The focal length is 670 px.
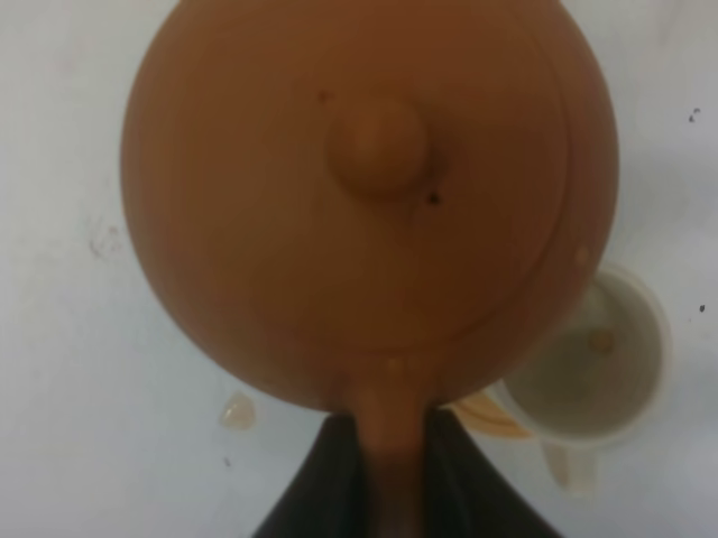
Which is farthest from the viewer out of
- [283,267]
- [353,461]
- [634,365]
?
[634,365]

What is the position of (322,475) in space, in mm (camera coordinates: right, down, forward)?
(-5, 28, 94)

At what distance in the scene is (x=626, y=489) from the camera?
246 millimetres

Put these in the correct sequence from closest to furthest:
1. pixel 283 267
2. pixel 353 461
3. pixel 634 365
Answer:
1. pixel 353 461
2. pixel 283 267
3. pixel 634 365

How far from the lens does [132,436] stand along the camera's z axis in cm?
22.5

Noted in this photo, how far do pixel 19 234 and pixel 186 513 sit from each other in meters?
0.106

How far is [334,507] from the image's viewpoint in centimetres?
8.6

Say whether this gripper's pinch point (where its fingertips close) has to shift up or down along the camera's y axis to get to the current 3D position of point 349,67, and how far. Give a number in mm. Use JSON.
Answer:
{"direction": "up", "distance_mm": 69}

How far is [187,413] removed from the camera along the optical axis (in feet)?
0.744

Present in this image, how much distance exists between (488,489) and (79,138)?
184 millimetres

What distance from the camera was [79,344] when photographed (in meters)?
0.222

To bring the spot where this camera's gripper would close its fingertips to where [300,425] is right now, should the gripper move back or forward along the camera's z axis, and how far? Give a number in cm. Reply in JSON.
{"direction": "forward", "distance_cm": 11.2}

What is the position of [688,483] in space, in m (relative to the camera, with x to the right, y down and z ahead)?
(0.121, 0.077, 0.249)

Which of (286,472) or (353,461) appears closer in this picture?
(353,461)

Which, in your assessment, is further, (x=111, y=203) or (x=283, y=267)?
(x=111, y=203)

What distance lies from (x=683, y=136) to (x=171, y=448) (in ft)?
0.687

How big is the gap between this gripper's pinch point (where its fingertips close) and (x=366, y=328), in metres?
0.021

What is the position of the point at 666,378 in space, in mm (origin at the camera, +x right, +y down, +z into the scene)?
(94, 32, 206)

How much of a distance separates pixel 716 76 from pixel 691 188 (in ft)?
0.135

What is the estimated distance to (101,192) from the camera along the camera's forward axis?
8.72 inches

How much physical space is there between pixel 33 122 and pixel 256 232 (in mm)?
135

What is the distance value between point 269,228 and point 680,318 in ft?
0.598

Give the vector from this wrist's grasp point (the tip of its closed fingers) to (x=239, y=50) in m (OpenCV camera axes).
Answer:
(-0.026, -0.072, 0.006)

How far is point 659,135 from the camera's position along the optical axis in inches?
9.58

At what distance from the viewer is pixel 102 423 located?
22.4cm

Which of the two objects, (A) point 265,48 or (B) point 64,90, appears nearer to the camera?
(A) point 265,48

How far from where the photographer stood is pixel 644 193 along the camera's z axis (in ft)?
0.797
